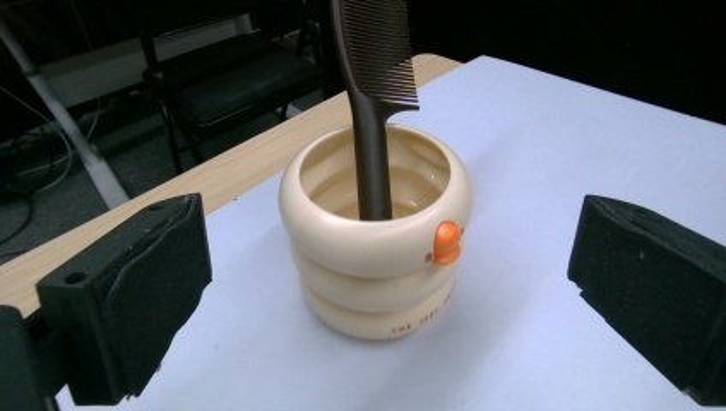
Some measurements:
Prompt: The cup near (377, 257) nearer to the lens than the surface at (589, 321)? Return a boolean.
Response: true

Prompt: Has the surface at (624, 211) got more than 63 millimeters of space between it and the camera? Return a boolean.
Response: true

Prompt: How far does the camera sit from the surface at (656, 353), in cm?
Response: 7 centimeters

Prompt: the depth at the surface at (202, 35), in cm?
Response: 125 centimeters

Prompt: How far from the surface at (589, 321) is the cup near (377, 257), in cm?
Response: 16 centimeters

